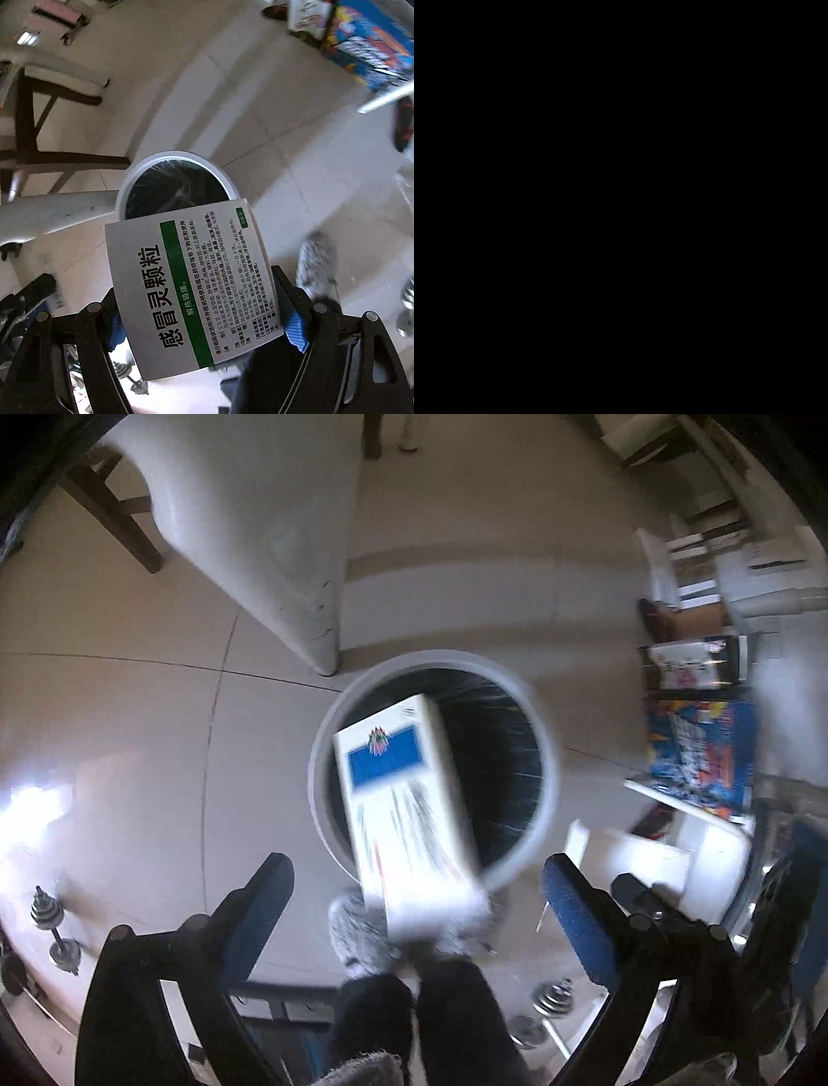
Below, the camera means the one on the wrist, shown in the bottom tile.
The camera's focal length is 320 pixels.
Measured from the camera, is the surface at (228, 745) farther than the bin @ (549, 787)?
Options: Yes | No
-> Yes
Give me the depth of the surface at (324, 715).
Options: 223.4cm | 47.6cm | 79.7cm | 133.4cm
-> 47.6cm
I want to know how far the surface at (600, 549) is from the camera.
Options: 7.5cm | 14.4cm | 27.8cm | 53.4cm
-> 53.4cm
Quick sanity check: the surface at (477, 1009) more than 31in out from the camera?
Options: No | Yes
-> No
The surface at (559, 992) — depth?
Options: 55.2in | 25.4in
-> 25.4in
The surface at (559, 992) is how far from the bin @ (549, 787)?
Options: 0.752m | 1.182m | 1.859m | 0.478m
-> 0.752m
